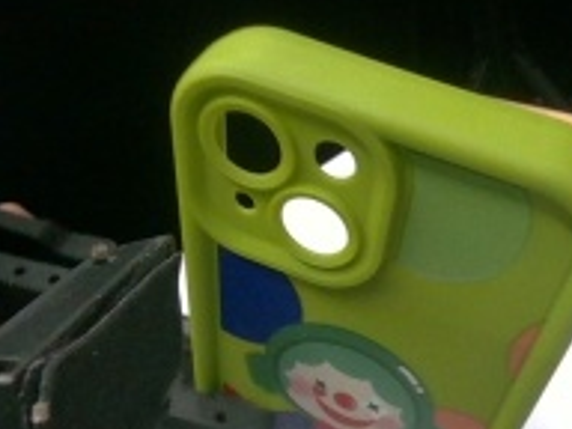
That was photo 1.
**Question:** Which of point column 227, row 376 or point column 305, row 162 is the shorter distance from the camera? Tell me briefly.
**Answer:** Point column 305, row 162, I think.

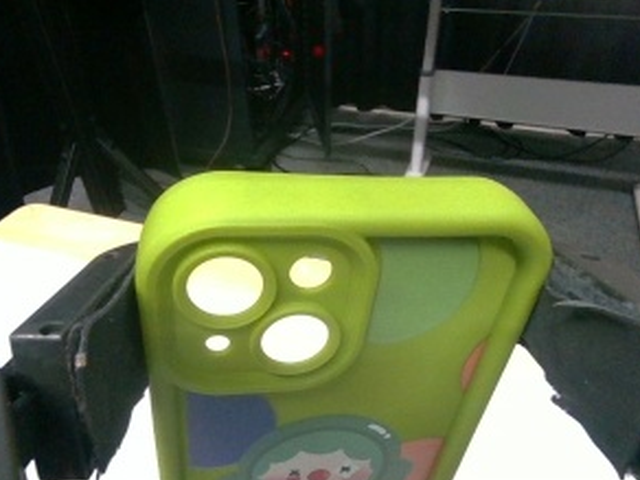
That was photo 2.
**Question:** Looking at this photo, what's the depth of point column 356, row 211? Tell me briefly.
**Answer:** Somewhere near 7.4 centimeters.

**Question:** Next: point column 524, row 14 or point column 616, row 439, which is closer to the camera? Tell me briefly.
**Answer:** That would be point column 616, row 439.

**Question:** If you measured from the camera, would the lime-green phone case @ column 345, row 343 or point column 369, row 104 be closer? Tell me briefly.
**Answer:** The lime-green phone case @ column 345, row 343 sits closer.

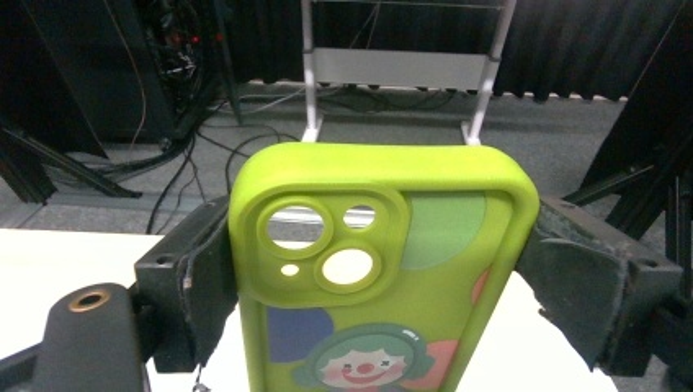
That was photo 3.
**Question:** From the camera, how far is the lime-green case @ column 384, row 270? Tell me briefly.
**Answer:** It's roughly 8.5 centimeters from the lens.

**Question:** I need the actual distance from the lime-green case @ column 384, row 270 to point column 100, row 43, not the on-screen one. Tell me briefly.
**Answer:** roughly 145.9 centimeters

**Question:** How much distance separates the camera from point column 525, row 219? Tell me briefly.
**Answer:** Looks like 8.2 centimeters.

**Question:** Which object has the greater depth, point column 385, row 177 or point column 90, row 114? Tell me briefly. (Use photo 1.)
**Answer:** My answer is point column 90, row 114.

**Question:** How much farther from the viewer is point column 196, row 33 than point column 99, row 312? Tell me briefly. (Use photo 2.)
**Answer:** Approximately 130.3 centimeters.

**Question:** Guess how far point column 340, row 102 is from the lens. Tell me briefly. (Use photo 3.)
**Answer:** 191.8 centimeters from the camera.

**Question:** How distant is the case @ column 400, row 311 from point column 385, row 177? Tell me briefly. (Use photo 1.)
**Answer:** approx 3.3 centimeters

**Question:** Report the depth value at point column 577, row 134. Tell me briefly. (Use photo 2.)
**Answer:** I'd say 196.7 centimeters.

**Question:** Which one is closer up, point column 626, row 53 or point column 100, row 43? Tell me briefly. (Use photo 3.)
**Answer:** Looks like point column 100, row 43.

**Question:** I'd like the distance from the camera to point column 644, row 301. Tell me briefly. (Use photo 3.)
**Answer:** 6.4 centimeters, roughly.

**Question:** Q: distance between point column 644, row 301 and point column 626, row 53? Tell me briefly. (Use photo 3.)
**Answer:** They're about 235.6 centimeters apart.

